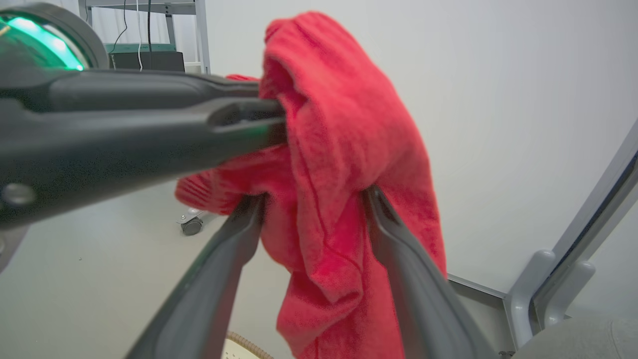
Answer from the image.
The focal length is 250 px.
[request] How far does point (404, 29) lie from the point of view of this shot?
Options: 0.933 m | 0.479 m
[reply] 0.479 m
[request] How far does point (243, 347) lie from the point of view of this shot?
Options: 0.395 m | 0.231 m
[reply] 0.395 m
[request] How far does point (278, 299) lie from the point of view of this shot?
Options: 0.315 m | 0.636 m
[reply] 0.636 m
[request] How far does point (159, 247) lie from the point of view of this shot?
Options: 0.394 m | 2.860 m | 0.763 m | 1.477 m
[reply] 0.763 m
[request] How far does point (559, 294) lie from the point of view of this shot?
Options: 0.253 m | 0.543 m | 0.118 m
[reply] 0.543 m
